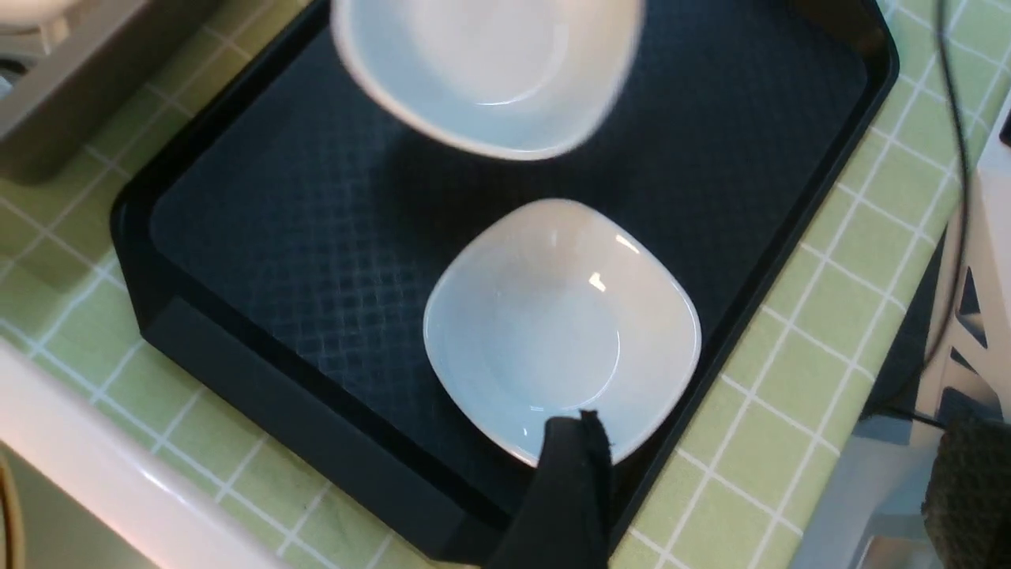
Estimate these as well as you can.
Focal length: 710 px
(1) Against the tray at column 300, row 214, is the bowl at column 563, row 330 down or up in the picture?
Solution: down
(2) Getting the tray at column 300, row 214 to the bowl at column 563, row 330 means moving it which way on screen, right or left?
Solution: right
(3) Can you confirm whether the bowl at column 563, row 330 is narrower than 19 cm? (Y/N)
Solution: Y
